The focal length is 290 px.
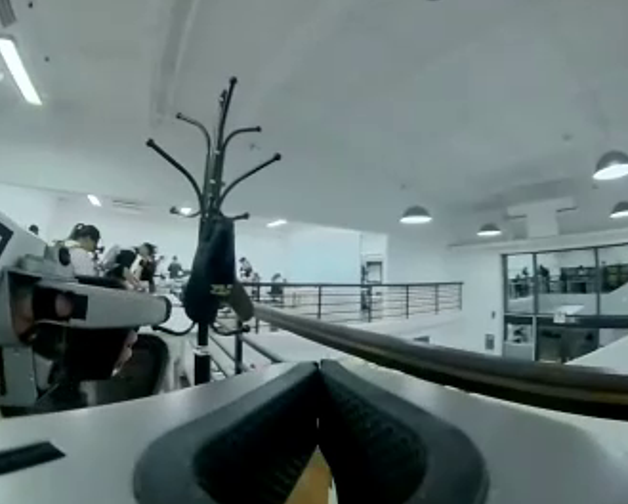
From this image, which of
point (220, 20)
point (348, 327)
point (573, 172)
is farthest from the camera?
point (573, 172)

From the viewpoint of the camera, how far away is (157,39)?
221.1 cm

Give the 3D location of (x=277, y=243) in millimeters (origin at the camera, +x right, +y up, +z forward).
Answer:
(-686, 157, 5424)

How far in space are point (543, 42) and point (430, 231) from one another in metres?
4.562

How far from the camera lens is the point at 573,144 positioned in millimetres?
3655

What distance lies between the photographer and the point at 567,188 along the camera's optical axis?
462.1cm

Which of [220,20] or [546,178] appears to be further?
[546,178]

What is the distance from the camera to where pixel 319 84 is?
3.322 meters

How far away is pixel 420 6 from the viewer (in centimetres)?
203.2

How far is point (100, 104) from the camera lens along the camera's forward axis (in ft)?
10.653

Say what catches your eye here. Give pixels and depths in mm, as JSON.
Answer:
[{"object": "black coat stand", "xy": [212, 237], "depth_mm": 707}]

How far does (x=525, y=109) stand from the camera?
3212 millimetres

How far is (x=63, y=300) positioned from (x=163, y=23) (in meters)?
3.060

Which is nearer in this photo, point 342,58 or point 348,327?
point 348,327

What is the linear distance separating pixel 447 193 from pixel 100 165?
6772 millimetres

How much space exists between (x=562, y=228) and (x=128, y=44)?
304.75 inches

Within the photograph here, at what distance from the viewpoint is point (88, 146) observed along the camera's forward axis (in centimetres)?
341.9

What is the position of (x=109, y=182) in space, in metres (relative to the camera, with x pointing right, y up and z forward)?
(-3.007, 0.971, 3.658)
